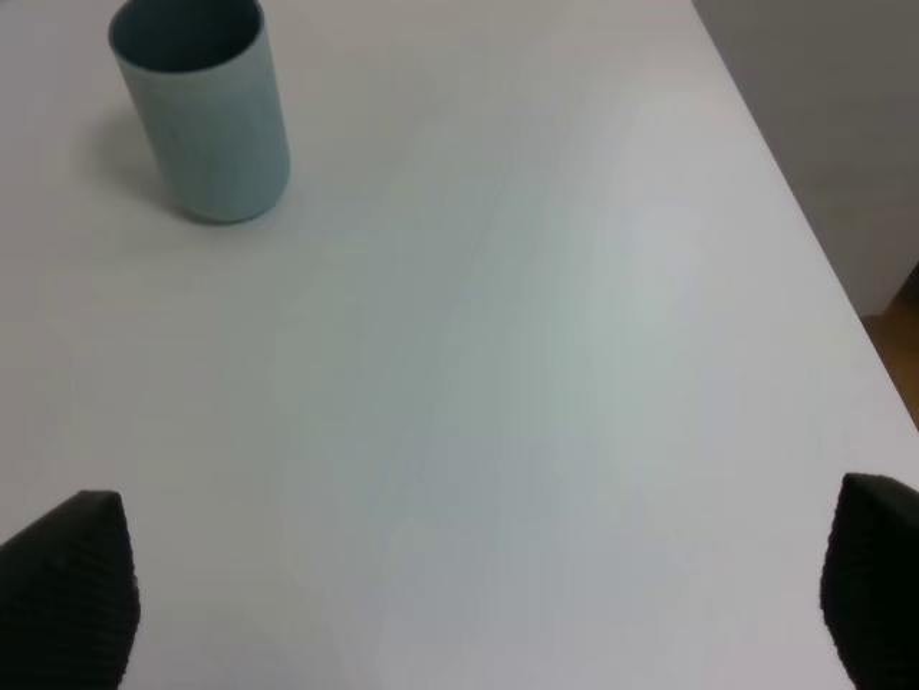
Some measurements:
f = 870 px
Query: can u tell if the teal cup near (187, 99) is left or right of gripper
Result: left
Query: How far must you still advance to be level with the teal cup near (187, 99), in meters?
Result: 0.313
